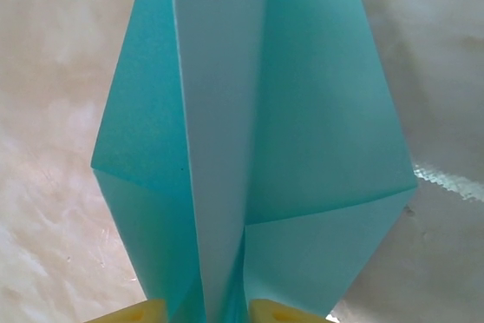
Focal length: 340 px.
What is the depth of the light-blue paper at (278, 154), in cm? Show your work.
Physical span ≈ 10.1 cm
Edge pixels: (109, 207), (396, 119)
Span in pixels = √((396 - 109)² + (207 - 119)²) = 300 px
Distance = focal length × physical span / span in pixels = 340 × 10.1 / 300 = 11.4 cm
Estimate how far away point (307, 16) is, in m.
0.096
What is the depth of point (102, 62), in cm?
12.3
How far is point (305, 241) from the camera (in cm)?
10.6
